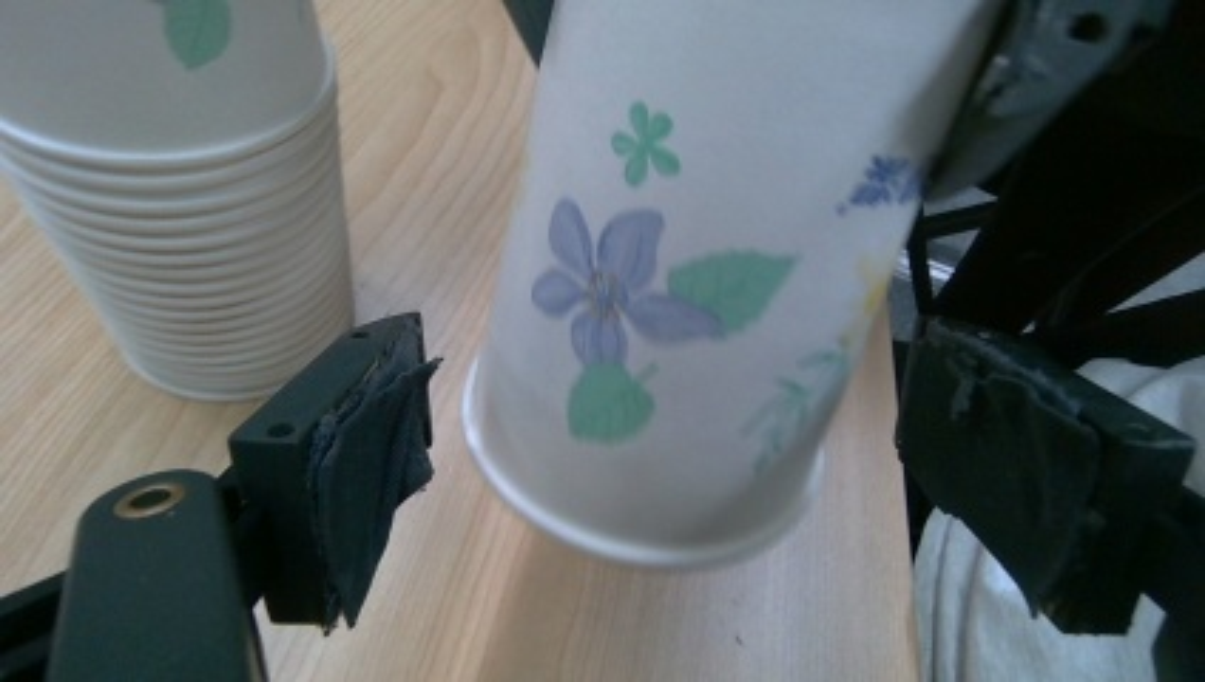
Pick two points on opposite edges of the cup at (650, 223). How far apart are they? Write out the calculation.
Physical size: about 5.1 cm
Endpoints: (526, 176), (876, 309)
Size in the image = sqrt((876 - 526)^2 + (309 - 176)^2) = 374 px
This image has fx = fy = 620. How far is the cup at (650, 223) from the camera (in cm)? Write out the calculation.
Depth = focal length * physical size / size in the image = 620 * 5.1 / 374 = 8.5 cm
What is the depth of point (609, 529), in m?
0.10
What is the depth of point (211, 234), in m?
0.14
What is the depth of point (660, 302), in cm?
8.0
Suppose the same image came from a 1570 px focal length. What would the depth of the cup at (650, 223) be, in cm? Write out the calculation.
Depth = focal length * physical size / size in the image = 1570 * 5.1 / 374 = 21.4 cm
